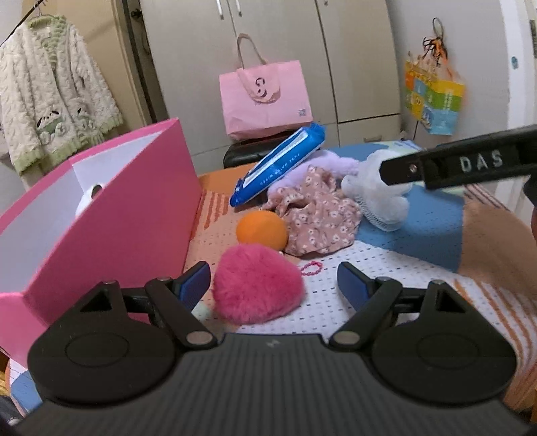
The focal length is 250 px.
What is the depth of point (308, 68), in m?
0.92
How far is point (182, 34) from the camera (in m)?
0.78
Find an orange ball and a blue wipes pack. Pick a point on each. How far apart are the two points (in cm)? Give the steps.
Orange ball: pixel (262, 231), depth ≈ 19.5 cm
Blue wipes pack: pixel (279, 164), depth ≈ 26.2 cm
Gap in the image plane ≈ 6.6 cm
Depth gap = 26.2 − 19.5 = 6.7 cm
Total distance = √(gap in the image plane² + depth gap²) = √(6.6² + 6.7²) = 9.4 cm
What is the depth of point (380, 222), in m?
0.20
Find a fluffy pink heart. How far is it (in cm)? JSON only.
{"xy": [257, 285], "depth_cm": 14.8}
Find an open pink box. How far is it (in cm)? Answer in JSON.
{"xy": [101, 218], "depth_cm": 11.2}
